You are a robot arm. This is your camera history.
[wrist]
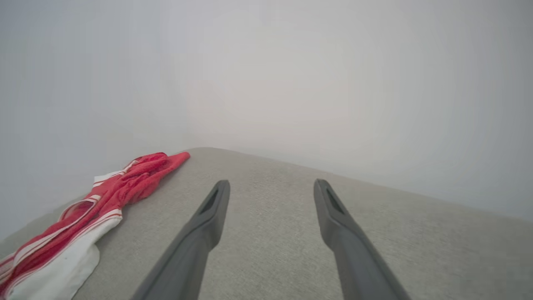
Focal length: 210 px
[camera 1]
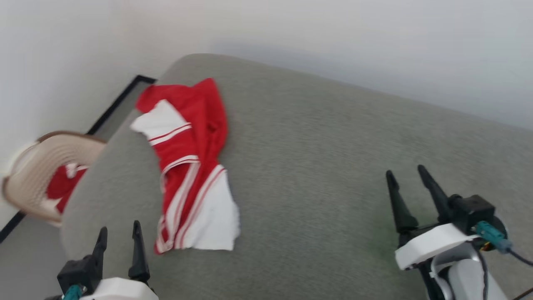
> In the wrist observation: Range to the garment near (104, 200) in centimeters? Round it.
34 cm
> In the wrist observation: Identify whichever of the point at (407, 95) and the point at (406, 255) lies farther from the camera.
the point at (407, 95)
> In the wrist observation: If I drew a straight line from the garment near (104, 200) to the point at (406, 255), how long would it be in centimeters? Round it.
45 cm
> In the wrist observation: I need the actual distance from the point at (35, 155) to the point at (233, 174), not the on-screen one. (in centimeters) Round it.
77 cm
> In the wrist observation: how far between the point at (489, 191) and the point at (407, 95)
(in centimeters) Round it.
25 cm
